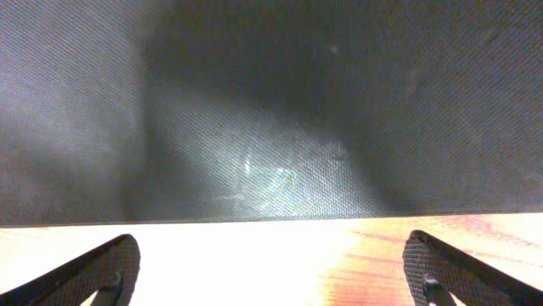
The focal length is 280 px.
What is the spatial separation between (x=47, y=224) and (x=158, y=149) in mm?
145

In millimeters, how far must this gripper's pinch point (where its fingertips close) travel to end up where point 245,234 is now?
115

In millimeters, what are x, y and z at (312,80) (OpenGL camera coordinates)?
(23, 38, -146)

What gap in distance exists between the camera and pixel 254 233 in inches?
8.02

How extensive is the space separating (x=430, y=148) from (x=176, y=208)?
172 millimetres

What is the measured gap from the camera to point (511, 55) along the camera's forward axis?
127mm

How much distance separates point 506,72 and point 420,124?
0.043 meters

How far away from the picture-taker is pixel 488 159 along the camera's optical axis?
151 mm

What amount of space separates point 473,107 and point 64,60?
229 millimetres

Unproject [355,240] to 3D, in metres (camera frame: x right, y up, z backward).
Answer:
(0.061, -0.062, -0.193)

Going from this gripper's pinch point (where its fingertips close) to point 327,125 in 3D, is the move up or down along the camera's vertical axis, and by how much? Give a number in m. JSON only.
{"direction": "up", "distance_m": 0.050}

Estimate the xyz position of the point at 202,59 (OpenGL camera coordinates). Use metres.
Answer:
(-0.036, 0.050, -0.150)

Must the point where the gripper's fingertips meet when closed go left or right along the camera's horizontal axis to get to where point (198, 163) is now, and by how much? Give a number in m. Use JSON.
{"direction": "left", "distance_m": 0.047}

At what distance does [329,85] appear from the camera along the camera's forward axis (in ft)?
0.479

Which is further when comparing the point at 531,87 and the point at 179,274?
the point at 179,274

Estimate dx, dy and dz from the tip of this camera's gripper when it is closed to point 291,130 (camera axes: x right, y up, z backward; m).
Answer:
(0.013, 0.047, -0.067)

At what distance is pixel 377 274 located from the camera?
20.4 cm

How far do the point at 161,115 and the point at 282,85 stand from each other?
0.078 metres

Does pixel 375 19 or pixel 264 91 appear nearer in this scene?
pixel 375 19

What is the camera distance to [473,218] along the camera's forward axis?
6.69 inches

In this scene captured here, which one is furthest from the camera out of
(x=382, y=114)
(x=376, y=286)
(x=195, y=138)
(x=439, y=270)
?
(x=376, y=286)

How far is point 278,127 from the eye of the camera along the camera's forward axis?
161 millimetres

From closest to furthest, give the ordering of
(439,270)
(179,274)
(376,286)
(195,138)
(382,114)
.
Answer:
(439,270)
(382,114)
(195,138)
(376,286)
(179,274)

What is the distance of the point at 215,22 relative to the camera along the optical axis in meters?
0.140

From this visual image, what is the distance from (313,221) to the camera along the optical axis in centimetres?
19.0

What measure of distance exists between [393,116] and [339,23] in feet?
0.184

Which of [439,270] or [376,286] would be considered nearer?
[439,270]
